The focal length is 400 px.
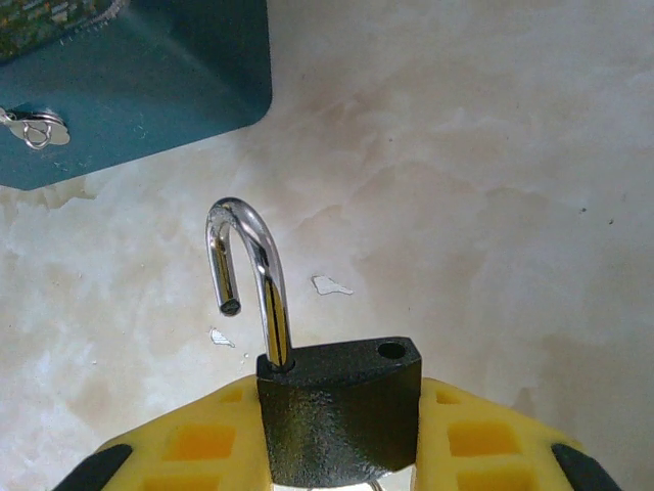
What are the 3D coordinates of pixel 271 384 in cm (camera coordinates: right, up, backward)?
(-1.1, -2.5, -7.6)

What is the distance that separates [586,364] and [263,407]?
0.098 metres

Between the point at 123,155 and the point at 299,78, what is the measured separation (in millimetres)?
92

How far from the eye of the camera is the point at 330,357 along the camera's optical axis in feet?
0.271

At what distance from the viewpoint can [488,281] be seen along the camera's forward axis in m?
0.131

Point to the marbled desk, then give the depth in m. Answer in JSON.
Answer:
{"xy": [460, 204], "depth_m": 0.137}

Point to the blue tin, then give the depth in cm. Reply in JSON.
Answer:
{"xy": [133, 92], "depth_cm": 13.8}

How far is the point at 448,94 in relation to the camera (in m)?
0.143

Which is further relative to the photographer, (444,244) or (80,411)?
(80,411)

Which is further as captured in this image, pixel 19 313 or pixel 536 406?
pixel 19 313

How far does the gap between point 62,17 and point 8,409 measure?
0.202 metres

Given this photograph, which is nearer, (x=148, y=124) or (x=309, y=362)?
(x=309, y=362)

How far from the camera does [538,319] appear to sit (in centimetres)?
12.4

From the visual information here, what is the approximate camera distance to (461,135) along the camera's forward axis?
14.0cm

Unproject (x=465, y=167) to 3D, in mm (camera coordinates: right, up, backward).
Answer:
(48, 28, -138)

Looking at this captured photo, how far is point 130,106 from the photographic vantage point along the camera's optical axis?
0.481ft

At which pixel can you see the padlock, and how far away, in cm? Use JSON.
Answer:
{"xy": [337, 409], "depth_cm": 7.5}

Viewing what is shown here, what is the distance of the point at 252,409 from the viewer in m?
0.076

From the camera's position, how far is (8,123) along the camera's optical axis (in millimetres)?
147

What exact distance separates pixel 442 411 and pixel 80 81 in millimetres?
143
